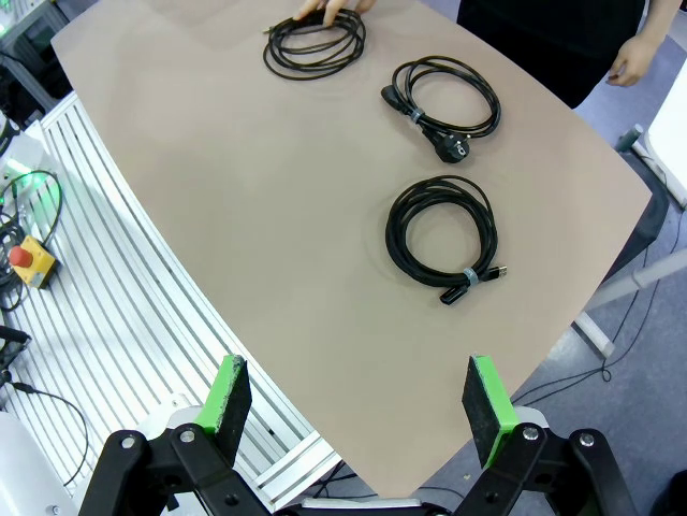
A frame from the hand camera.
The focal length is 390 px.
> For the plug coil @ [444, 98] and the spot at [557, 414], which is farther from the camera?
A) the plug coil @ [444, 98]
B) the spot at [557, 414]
B)
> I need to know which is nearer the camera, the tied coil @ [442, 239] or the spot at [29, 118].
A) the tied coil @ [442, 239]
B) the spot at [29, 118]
A)
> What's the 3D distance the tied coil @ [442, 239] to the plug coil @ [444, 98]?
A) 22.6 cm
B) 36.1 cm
A)
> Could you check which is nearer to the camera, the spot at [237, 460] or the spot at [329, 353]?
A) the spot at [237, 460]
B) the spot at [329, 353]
B)
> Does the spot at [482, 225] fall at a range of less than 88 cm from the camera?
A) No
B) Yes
B)
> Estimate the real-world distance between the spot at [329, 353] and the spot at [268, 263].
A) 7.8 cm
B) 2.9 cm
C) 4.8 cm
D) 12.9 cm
D)
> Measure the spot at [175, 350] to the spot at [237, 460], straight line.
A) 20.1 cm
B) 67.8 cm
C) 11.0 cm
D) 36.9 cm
A)
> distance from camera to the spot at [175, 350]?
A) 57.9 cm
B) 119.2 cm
A)
